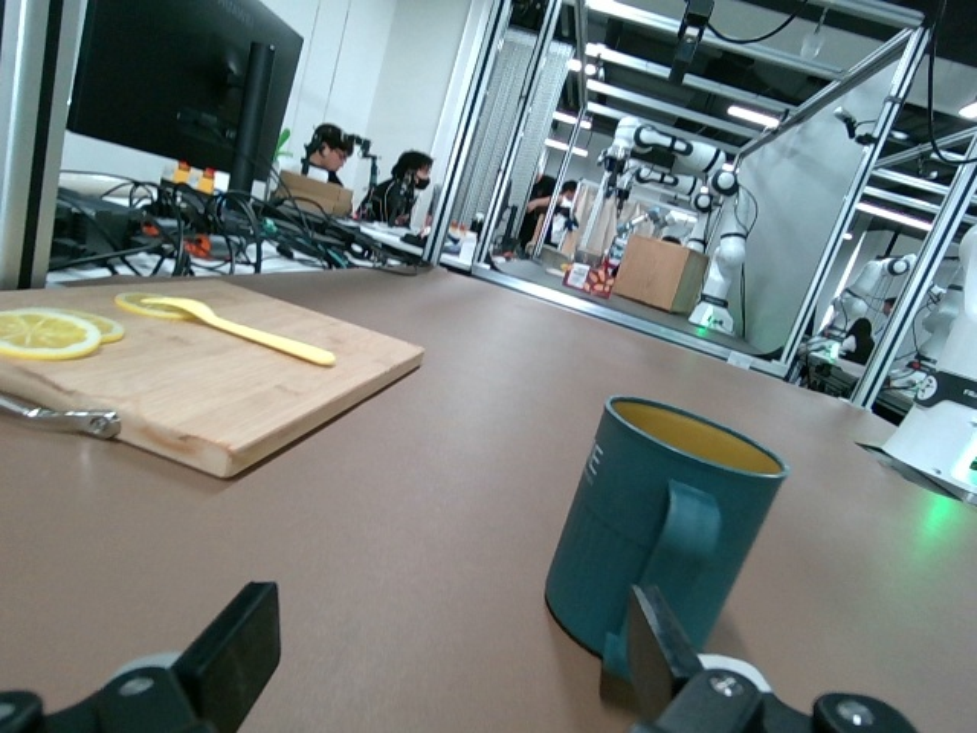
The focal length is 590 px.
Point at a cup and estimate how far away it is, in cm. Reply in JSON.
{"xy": [677, 489], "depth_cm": 21.6}
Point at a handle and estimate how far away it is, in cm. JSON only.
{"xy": [687, 542], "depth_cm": 20.3}
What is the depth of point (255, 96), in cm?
102.8
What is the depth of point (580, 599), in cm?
24.9
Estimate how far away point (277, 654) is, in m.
0.15
